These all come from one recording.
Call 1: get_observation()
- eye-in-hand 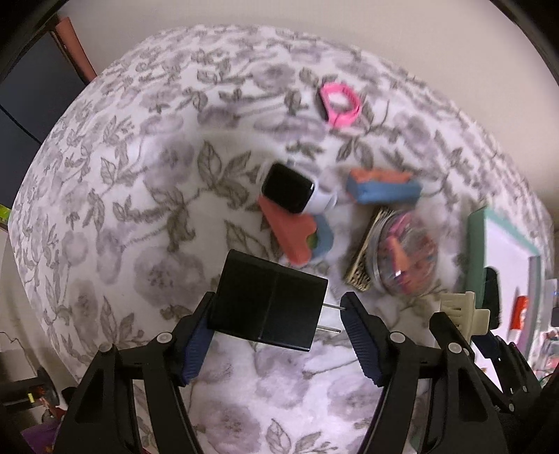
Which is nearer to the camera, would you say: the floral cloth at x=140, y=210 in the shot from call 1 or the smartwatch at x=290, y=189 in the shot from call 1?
In the depth comparison of the floral cloth at x=140, y=210 in the shot from call 1 and the smartwatch at x=290, y=189 in the shot from call 1, the closer one is the smartwatch.
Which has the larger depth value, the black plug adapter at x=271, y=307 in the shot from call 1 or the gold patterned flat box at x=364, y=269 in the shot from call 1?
Comparing the gold patterned flat box at x=364, y=269 in the shot from call 1 and the black plug adapter at x=271, y=307 in the shot from call 1, the more distant object is the gold patterned flat box.
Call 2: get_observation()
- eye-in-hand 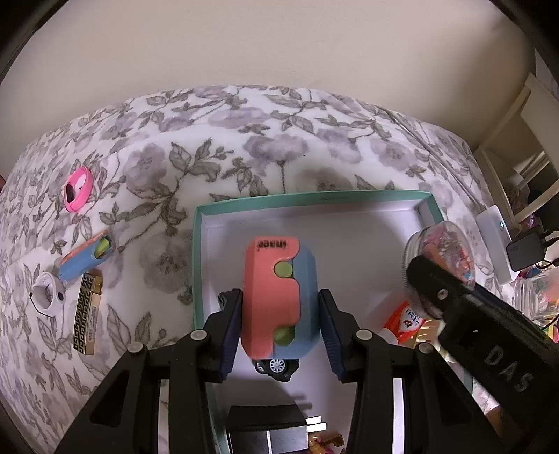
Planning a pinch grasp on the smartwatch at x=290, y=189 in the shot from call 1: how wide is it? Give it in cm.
A grasp on the smartwatch at x=290, y=189 in the shot from call 1 requires a jaw opening of about 3.3 cm.
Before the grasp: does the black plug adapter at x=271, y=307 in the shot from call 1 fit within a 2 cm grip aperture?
No
